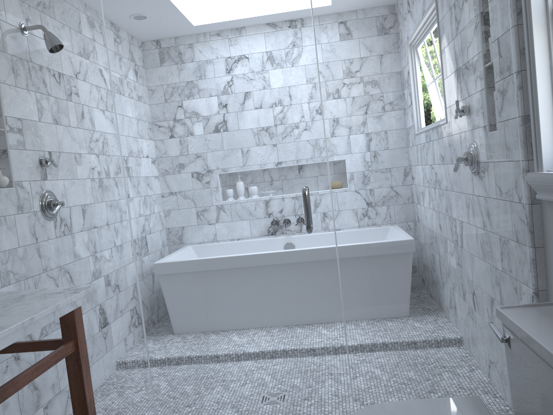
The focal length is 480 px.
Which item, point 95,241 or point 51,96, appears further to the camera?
point 51,96

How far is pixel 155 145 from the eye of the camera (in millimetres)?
6377

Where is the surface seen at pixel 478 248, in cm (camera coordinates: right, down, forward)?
(189, 39, 447)

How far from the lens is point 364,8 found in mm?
6715

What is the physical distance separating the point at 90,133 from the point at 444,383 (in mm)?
4500

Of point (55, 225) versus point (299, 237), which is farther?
point (299, 237)

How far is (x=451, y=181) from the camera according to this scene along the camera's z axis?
4.99 m

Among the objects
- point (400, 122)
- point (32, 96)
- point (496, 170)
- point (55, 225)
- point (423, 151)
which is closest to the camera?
point (496, 170)

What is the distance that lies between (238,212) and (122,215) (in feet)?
4.52

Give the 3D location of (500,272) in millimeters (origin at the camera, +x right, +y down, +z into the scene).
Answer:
(1963, 571, 4201)

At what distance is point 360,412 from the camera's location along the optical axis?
1491 mm

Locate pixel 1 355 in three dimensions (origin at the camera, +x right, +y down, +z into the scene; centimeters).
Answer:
(-240, 129, 419)

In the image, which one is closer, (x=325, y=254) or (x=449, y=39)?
(x=325, y=254)

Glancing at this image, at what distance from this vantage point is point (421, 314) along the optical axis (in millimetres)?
5019

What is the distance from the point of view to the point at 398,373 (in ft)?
13.6

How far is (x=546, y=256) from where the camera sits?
5.74ft

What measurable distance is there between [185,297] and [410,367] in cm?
234

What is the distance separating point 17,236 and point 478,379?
14.6 feet

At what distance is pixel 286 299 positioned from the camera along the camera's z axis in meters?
4.89

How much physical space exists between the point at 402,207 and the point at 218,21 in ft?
11.6

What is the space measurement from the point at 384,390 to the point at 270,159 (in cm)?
319

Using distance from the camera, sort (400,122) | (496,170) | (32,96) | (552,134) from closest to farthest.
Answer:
(552,134)
(496,170)
(32,96)
(400,122)

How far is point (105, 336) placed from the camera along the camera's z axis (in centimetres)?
470
